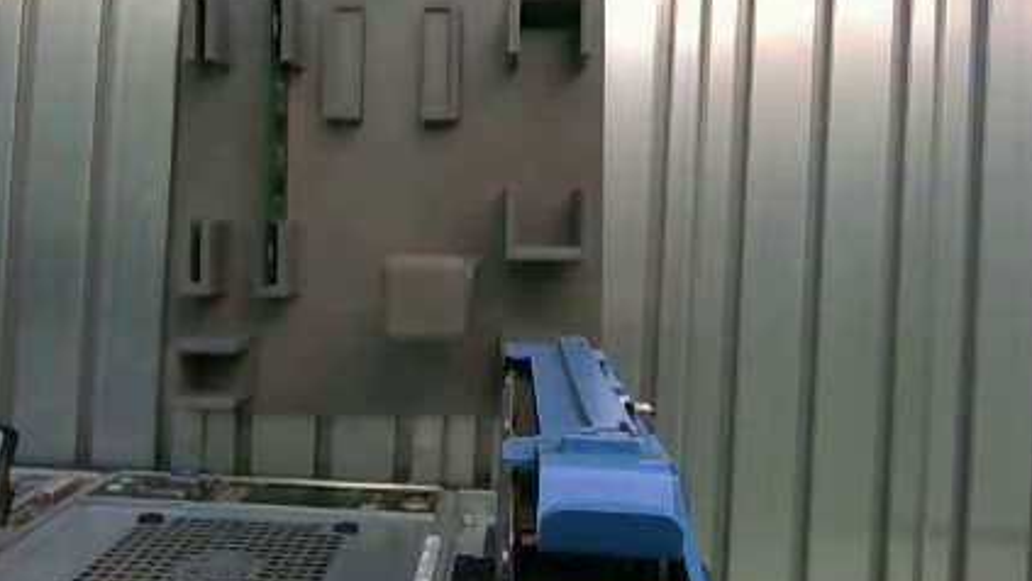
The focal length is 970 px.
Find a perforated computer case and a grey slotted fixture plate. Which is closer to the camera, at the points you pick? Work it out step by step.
Perforated computer case: pixel (179, 557), depth ≈ 35.9 cm
Grey slotted fixture plate: pixel (389, 206), depth ≈ 46.9 cm
Comparison: 35.9 < 46.9
Closer to the camera: perforated computer case
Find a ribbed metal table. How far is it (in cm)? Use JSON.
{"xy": [962, 206], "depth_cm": 48.3}
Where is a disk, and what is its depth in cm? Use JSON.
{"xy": [596, 533], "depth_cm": 11.5}
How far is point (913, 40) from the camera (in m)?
0.485
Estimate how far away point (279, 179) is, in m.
0.464
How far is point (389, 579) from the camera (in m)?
0.349
